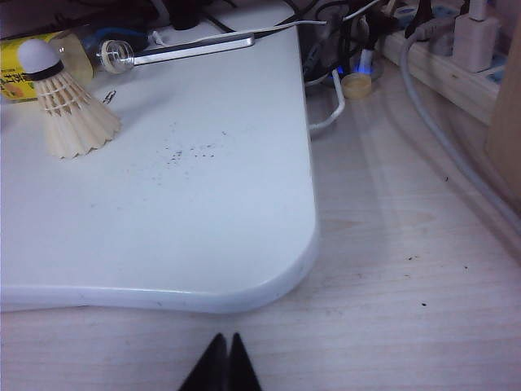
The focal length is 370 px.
Projected onto the approach axis, the distance from the fingertips to the shuttlecock comes to 214 millimeters.
The side-to-side move that centers the gripper on the shuttlecock is 141 millimeters left.
